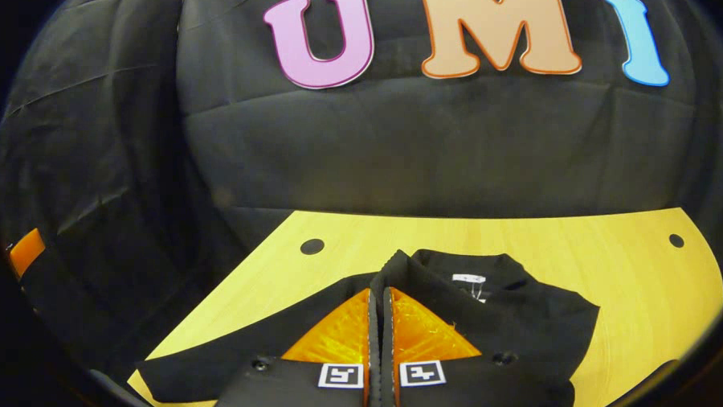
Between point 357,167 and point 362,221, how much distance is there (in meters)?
0.149

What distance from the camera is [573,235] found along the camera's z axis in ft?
1.345

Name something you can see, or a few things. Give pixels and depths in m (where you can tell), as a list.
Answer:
- yellow bench [635,273]
- black garment [507,312]: 0.294 m
- sleeve [293,318]

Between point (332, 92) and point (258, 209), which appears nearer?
point (332, 92)

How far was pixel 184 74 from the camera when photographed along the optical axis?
630mm

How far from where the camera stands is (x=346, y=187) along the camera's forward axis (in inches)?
26.85

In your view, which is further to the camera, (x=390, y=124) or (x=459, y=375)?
(x=390, y=124)

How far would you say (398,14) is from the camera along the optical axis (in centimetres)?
41.8

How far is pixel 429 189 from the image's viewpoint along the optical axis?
61.2 cm

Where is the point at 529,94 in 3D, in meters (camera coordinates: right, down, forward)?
(0.345, -0.256, 0.423)

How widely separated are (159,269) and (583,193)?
51.24 inches

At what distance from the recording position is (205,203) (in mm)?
881

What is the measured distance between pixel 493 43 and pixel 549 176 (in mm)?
355

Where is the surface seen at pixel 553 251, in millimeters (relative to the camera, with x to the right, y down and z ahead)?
(357, 102, 391)

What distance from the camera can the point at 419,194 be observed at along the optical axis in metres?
0.627

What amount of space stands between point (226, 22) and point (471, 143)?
75.9cm

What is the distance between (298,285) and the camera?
0.444 metres

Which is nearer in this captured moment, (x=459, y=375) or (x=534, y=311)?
(x=459, y=375)
